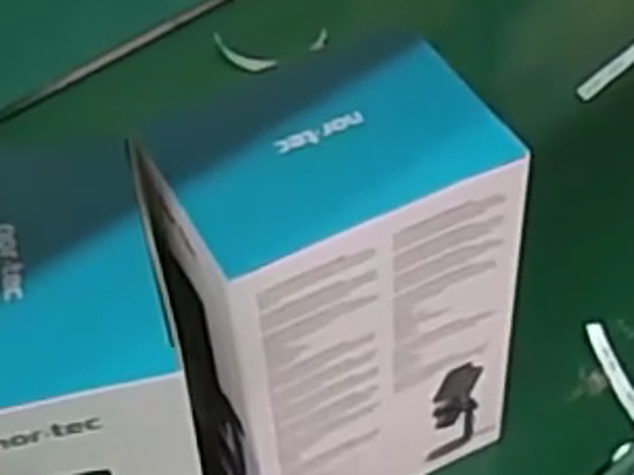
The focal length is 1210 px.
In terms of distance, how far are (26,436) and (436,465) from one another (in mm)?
296

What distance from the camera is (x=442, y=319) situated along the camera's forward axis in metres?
0.59

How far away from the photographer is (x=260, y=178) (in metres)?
0.53

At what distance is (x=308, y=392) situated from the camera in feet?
1.89

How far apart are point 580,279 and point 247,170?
1.563ft

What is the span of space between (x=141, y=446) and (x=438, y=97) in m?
0.21

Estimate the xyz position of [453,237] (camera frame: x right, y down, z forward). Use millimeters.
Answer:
(62, 0, 548)

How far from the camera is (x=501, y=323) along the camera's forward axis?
24.17 inches

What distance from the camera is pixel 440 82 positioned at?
0.56 metres

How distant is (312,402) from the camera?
58.4 cm

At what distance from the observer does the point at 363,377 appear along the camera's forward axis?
589 millimetres

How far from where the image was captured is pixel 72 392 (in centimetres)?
47.1

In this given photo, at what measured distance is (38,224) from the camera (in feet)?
3.35

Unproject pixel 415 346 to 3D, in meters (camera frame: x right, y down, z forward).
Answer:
(0.049, 0.054, 0.594)

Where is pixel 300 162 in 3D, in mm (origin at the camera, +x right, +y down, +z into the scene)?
(-7, -33, 541)
